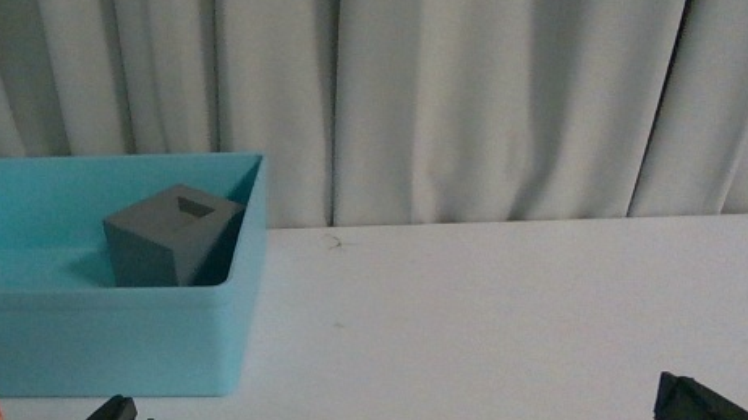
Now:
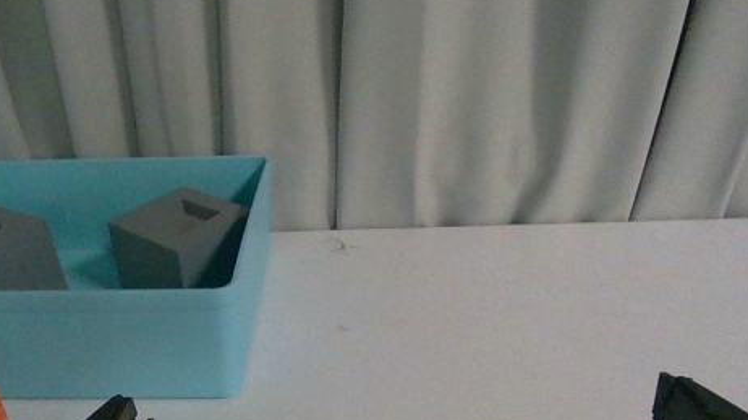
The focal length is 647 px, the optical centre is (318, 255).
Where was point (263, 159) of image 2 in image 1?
[259, 157]
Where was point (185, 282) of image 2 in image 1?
[180, 280]
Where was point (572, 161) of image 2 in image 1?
[569, 157]
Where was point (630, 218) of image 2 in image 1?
[628, 214]
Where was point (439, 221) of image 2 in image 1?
[436, 218]
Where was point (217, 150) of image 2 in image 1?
[213, 147]
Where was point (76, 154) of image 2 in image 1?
[72, 153]
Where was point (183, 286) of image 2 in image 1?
[179, 283]
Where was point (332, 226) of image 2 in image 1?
[329, 223]
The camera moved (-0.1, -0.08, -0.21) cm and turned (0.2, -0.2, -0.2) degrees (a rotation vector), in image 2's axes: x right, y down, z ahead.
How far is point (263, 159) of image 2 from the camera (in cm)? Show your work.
Match in image 1: (259, 157)
Lens distortion: small
Without the rotation = (259, 157) rotated by (-0.2, 0.2, 0.2) degrees = (262, 159)
Disparity in x = 262 - 263 = -1 px, too small to triangulate
Estimated depth: about 62.5 cm
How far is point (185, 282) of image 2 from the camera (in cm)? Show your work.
Match in image 1: (180, 280)
Lens distortion: small
Without the rotation = (180, 280) rotated by (-0.2, 0.2, 0.2) degrees = (182, 282)
Disparity in x = 182 - 185 = -3 px, too small to triangulate
Estimated depth: about 52.9 cm
